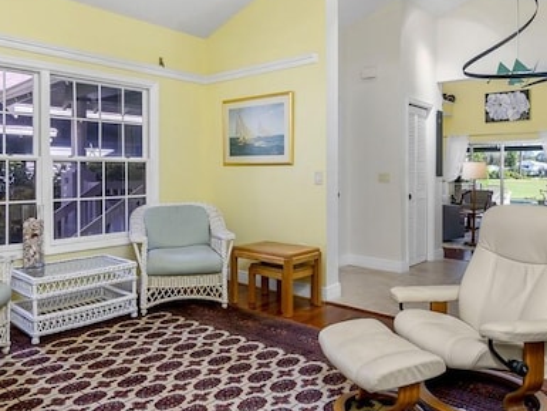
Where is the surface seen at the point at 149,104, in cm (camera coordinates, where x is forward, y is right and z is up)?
(449, -126, 102)

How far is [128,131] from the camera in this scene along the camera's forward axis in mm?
4395

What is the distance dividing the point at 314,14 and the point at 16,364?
3558 millimetres

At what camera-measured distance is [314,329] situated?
355cm

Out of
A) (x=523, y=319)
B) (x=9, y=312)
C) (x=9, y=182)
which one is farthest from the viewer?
(x=9, y=182)

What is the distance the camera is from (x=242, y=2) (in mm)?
4442

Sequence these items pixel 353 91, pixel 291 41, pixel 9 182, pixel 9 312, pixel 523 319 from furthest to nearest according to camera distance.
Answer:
pixel 353 91, pixel 291 41, pixel 9 182, pixel 9 312, pixel 523 319

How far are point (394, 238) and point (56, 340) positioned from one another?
12.4ft

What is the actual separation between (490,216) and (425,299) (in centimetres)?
64

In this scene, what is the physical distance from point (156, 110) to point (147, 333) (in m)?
2.22

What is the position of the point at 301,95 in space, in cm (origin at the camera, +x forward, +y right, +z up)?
(421, 25, 102)

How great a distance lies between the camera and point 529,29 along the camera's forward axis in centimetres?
546

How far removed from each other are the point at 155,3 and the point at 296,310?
3041mm

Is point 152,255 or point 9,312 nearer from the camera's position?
point 9,312

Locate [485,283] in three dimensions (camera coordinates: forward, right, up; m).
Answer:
(2.74, 1.18, -0.43)

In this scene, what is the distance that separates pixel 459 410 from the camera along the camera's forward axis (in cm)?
238

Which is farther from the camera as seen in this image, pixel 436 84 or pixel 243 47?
pixel 436 84

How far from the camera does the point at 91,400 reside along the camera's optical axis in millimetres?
2412

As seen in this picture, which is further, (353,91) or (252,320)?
(353,91)

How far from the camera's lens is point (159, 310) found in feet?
12.8

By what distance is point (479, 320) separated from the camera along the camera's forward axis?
2.68 metres

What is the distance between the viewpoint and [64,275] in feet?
10.5

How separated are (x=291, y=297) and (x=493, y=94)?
344 inches
